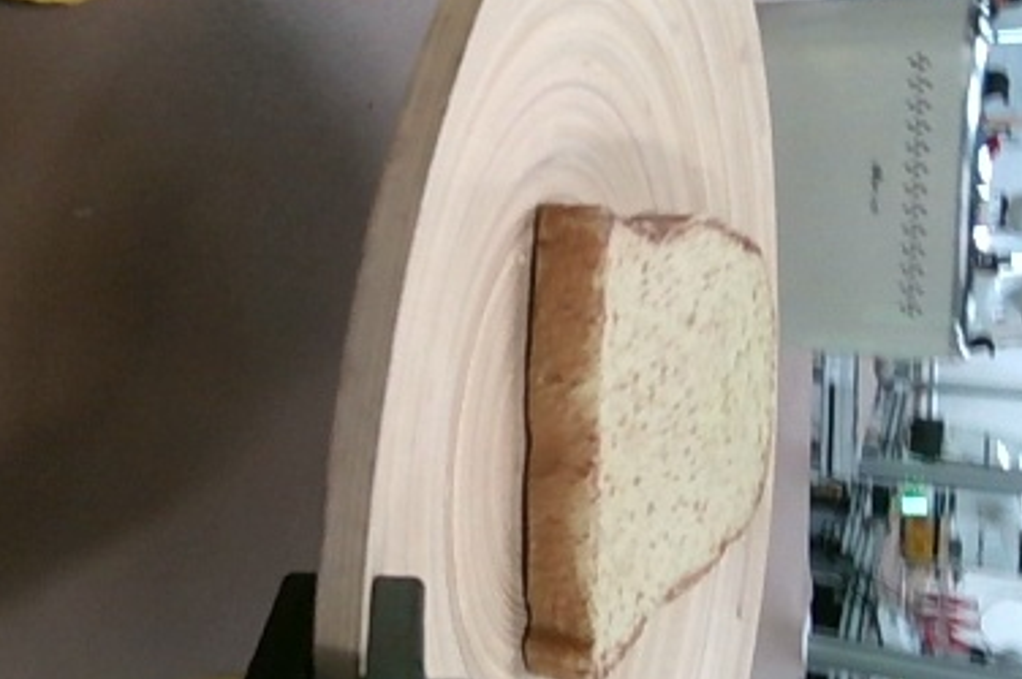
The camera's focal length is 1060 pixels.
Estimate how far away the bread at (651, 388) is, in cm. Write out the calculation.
True span: about 9.6 cm
Opposite edges: (647, 616), (655, 217)
Apparent span = sqrt((655 - 647)^2 + (616 - 217)^2) = 399 px
Depth = focal length * true span / apparent span = 1060 * 9.6 / 399 = 25.5 cm
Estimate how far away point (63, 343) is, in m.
0.224
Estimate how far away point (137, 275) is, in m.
0.243
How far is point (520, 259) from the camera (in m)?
0.222
